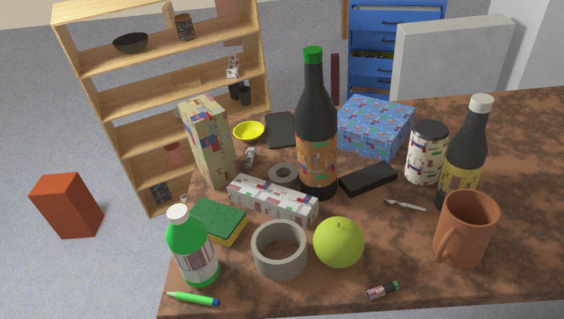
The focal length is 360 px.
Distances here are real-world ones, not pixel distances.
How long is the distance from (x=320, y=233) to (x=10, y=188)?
2.484 metres

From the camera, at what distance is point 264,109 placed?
1.918 metres

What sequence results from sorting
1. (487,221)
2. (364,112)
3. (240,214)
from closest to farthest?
1. (487,221)
2. (240,214)
3. (364,112)

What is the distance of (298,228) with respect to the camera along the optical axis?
0.615 meters

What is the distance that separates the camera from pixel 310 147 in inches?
25.04

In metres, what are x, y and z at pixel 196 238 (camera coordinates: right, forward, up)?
(-0.127, 0.537, -0.118)

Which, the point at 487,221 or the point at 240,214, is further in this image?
the point at 240,214

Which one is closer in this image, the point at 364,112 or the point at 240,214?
the point at 240,214

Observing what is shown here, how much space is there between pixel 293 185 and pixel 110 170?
6.384ft

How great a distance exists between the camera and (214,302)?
567 mm

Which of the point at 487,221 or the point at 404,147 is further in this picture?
the point at 404,147

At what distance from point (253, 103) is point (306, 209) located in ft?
4.564

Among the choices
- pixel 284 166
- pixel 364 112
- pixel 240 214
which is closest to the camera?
pixel 240 214

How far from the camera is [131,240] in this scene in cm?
188.1

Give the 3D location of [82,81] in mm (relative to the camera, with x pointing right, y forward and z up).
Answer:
(-802, 1455, 314)

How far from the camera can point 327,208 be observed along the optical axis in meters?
0.706

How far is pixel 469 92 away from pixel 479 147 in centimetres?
138.9

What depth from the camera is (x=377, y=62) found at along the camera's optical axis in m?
2.269

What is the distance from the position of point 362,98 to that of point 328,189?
0.302m

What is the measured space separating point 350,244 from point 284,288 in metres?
0.130

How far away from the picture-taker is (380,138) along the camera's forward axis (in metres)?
0.765

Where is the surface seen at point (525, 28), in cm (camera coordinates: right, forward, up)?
(108.0, 160.5, 58.2)

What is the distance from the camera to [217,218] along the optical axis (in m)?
0.676
